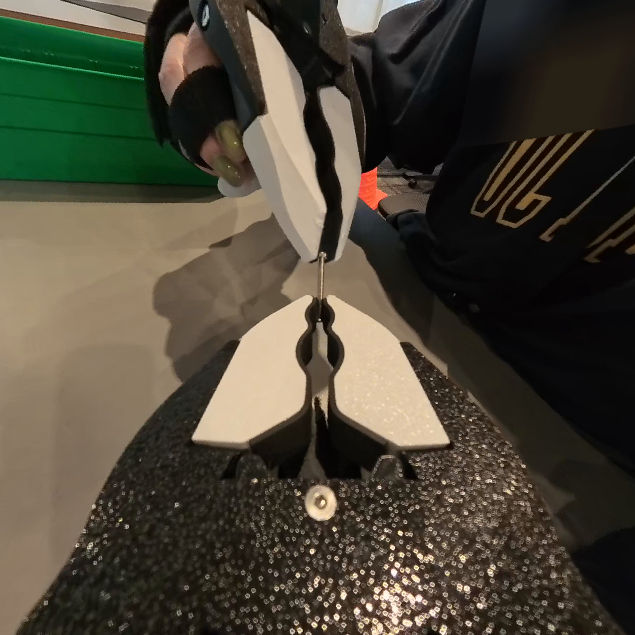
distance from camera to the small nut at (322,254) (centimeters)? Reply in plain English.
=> Measured from the camera, the small nut at (322,254) is 12.3 cm away.
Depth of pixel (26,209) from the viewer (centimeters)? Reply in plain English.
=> The camera is separated from pixel (26,209) by 24.8 cm.
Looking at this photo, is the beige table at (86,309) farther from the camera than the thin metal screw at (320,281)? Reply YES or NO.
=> YES
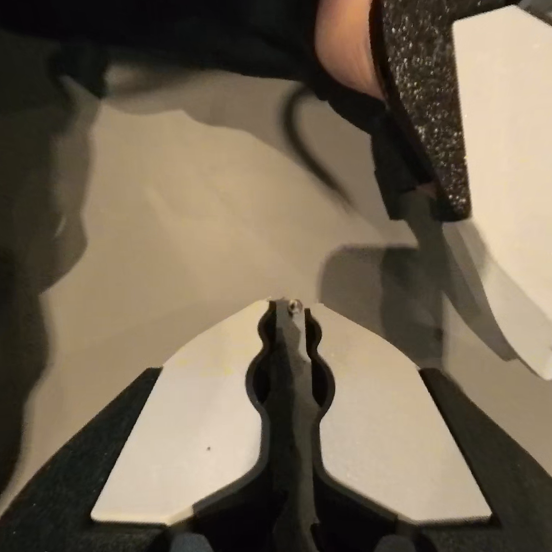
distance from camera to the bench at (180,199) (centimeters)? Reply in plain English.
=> Measured from the camera, the bench at (180,199) is 17.4 cm away.
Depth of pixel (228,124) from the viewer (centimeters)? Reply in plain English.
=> The camera is separated from pixel (228,124) by 18.8 cm.
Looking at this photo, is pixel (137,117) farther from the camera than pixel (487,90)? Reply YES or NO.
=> YES
